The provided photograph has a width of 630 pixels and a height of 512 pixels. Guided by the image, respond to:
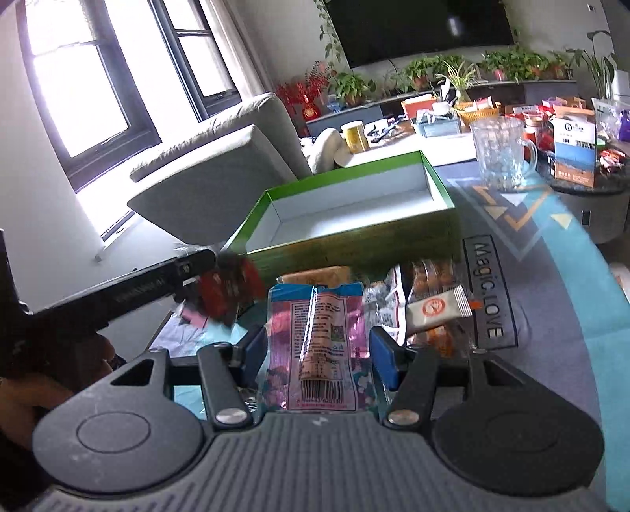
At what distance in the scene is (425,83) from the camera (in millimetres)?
2020

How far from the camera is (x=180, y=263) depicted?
0.254 metres

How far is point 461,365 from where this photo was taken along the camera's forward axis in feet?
0.262

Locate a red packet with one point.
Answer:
(228, 288)

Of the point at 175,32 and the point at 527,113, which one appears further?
the point at 175,32

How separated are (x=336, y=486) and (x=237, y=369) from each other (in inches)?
2.46

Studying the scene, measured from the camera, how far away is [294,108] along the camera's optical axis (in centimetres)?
244.5

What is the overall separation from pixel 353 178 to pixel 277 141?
0.409m

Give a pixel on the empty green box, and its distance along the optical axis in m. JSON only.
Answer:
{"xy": [354, 244], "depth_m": 0.301}

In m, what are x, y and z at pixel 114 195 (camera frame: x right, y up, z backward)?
(-1.008, 0.327, -1.167)

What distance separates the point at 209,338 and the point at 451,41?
280.7 cm

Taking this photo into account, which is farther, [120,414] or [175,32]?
[175,32]

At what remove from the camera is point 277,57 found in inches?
88.24

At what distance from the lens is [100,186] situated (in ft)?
3.556

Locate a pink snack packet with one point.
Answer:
(315, 347)

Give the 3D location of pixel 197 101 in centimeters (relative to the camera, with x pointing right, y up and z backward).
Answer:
(-86.9, 115.7, -175.7)

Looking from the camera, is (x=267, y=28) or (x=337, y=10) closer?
(x=337, y=10)

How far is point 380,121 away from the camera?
3.824 feet

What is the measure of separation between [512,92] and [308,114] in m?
1.875

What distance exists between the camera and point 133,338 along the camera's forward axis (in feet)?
3.512
